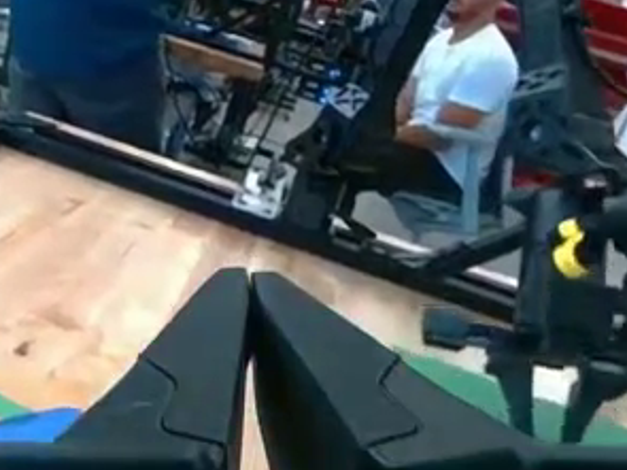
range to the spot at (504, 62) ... 235.3 centimetres
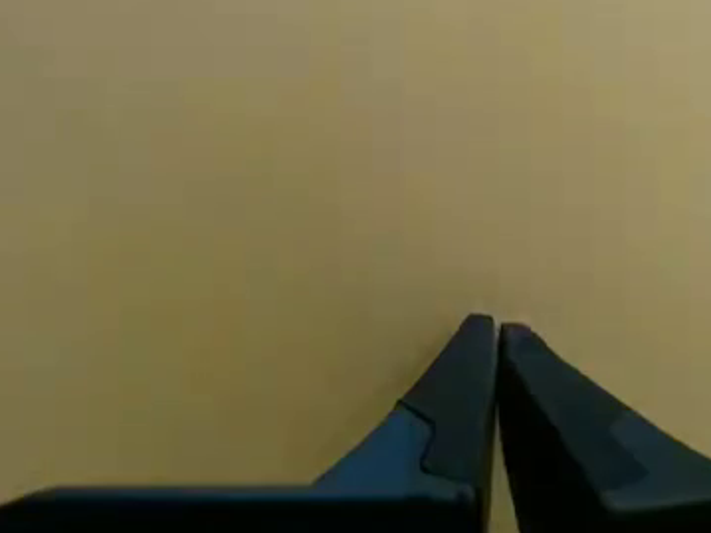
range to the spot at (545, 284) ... 11.6 centimetres
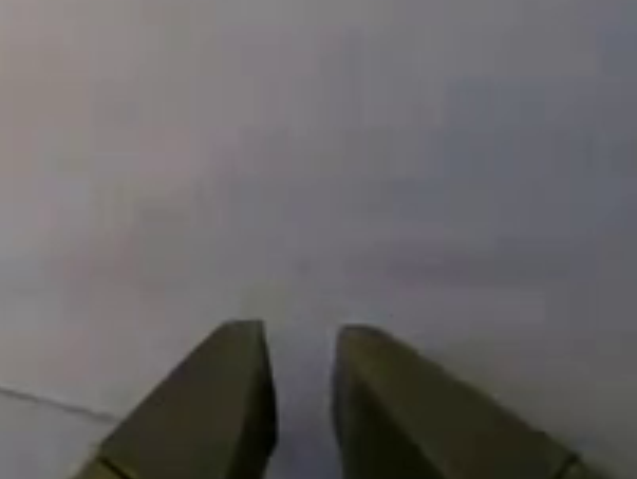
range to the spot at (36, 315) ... 12.0 centimetres
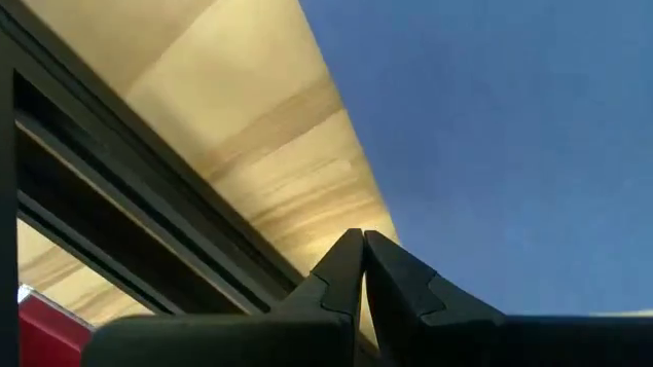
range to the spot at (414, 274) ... 7.1 centimetres
